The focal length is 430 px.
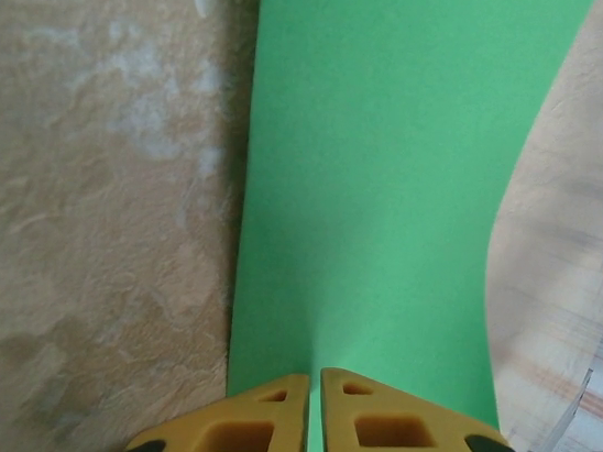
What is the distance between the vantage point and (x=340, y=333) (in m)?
0.094

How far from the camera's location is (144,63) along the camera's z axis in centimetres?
4.9

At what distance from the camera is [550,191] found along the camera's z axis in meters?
0.173

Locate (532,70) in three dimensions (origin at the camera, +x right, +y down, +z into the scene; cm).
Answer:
(6.2, -4.1, 11.3)

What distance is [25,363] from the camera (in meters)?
0.051

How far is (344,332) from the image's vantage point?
0.094 m

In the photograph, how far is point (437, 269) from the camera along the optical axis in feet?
0.374

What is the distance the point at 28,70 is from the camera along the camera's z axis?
0.137 feet

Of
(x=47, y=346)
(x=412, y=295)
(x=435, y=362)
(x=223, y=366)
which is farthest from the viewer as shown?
(x=435, y=362)

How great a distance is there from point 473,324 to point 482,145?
0.068 meters

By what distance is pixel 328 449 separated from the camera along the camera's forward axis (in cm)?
6.2

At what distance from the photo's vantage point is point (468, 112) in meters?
0.099

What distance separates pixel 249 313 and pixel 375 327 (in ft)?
0.134

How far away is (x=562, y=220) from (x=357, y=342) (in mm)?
157

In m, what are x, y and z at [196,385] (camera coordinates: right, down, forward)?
(-0.017, 0.027, 0.071)

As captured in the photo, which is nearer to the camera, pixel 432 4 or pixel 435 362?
pixel 432 4

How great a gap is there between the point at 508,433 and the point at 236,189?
12.47 inches

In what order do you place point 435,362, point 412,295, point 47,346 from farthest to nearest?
1. point 435,362
2. point 412,295
3. point 47,346

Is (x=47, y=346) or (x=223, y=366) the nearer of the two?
(x=47, y=346)

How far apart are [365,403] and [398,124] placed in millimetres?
52

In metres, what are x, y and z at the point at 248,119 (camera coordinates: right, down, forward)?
(-0.008, -0.015, 0.061)

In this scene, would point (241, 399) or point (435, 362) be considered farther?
point (435, 362)
